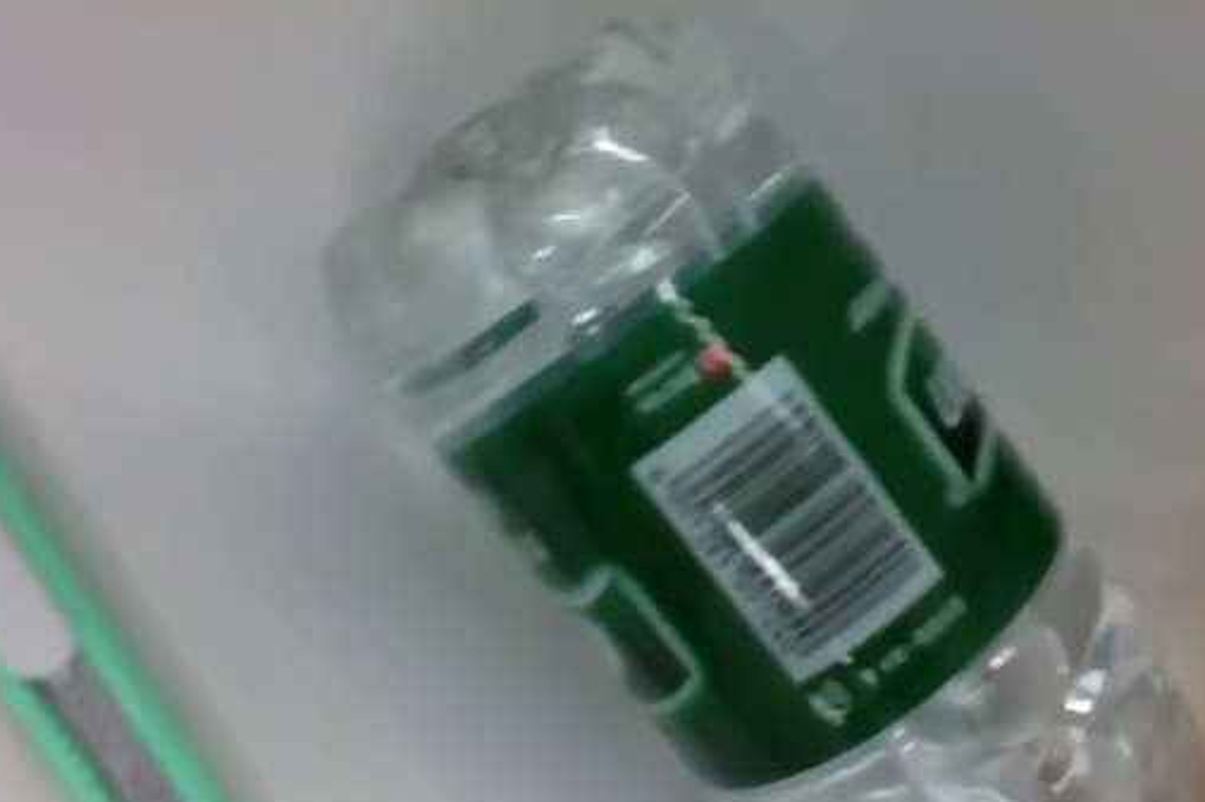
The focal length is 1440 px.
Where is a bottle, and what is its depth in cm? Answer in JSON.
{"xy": [623, 306], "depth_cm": 16.4}
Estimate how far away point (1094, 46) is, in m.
0.241
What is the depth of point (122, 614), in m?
0.190
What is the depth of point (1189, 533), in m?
0.244
